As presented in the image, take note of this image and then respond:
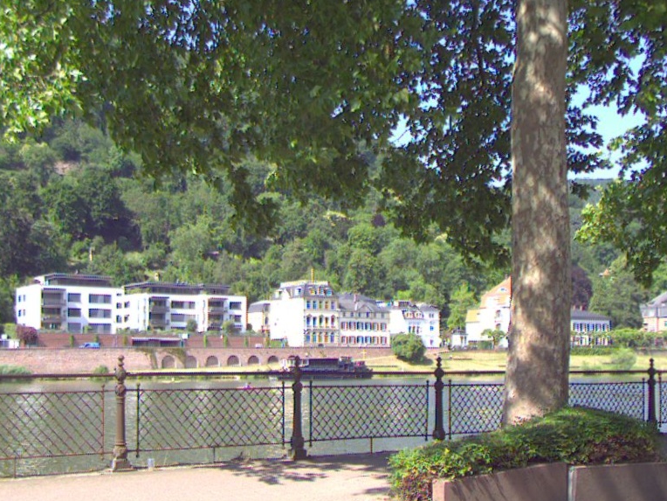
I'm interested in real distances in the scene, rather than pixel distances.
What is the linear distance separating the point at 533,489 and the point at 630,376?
8487 mm

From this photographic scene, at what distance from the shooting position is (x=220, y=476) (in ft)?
29.4

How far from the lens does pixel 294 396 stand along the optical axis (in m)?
11.2

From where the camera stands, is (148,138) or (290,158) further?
(148,138)

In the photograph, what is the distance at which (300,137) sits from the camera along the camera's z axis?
29.1ft

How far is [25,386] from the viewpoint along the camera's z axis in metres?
9.12

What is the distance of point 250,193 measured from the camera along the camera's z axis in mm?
10333

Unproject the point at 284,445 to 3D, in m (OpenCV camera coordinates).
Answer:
(-0.66, 2.44, 11.09)

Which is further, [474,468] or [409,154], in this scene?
[409,154]

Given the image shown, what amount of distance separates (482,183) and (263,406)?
272 inches

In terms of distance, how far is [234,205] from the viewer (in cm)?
1052

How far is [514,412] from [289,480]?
240 centimetres

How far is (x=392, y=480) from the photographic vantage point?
7.45 meters

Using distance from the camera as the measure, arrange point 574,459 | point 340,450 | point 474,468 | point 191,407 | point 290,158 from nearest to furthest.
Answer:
point 474,468, point 574,459, point 290,158, point 191,407, point 340,450

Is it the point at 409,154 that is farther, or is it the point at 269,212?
the point at 409,154

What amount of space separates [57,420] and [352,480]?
11.1 feet

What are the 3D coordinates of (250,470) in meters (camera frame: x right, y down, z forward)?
(-0.95, 2.41, 9.61)

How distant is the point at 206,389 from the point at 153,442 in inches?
36.5

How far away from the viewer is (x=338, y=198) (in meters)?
18.1

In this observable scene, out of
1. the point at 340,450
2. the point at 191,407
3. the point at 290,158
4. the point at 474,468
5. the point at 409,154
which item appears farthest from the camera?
the point at 409,154

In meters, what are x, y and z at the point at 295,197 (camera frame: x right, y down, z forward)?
(-0.86, -1.09, 18.70)

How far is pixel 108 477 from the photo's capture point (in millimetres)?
8736

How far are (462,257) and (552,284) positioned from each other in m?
8.18
